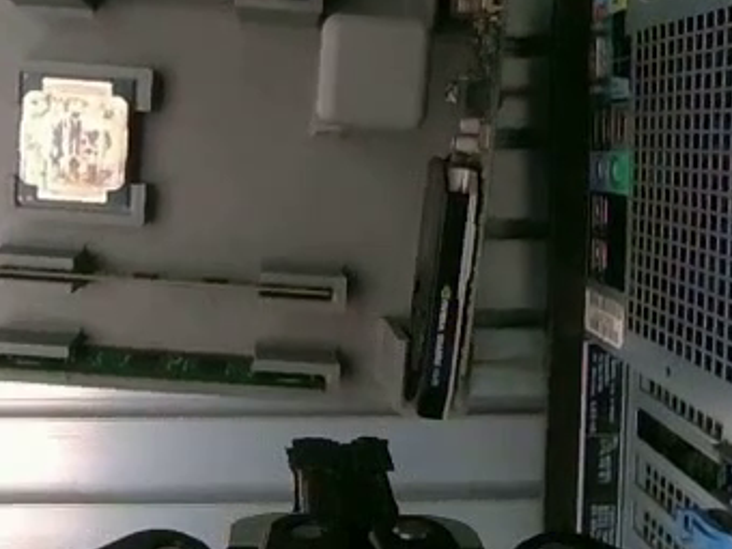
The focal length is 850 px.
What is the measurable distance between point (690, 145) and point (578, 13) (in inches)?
3.70

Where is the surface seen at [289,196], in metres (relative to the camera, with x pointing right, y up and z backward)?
(-0.033, 0.033, -0.357)

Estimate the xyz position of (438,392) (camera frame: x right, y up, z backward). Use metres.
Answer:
(0.024, -0.041, -0.305)

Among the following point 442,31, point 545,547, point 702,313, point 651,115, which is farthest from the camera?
point 442,31

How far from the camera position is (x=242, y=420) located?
0.380 m

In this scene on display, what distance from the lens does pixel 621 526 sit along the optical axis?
0.388m

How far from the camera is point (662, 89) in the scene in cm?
29.8

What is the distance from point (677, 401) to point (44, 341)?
0.801 ft

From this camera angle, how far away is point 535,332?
38.7 centimetres

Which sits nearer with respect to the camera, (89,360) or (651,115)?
(651,115)

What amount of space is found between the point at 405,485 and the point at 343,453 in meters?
0.253

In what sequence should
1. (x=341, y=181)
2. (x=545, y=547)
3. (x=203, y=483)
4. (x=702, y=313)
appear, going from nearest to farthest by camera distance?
(x=545, y=547) < (x=702, y=313) < (x=341, y=181) < (x=203, y=483)

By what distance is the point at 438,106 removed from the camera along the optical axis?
35.7 centimetres

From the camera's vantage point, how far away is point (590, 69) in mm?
347

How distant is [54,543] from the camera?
1.250 ft

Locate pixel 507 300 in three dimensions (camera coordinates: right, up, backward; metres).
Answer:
(0.061, -0.011, -0.384)

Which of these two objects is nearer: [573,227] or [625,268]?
[625,268]

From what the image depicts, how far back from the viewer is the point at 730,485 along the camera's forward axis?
264mm

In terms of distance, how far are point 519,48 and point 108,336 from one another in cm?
21.6

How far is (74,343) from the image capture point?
0.348 metres

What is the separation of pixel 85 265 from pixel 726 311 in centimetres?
23.7

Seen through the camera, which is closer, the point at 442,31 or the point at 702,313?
the point at 702,313

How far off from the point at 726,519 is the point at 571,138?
16.4cm
